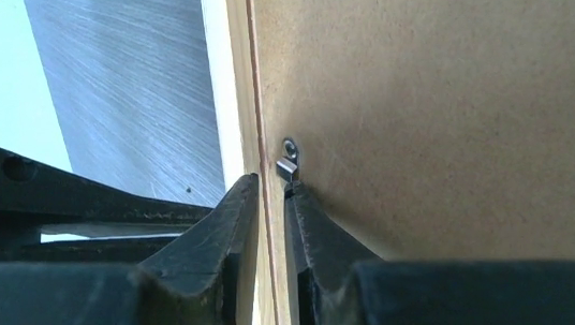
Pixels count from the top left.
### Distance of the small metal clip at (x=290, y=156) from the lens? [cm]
14.8

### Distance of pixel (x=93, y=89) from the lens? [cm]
33.5

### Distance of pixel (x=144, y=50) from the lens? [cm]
23.5

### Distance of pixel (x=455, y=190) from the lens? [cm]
10.3

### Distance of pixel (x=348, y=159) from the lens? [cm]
12.7

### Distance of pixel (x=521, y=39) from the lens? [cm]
8.0

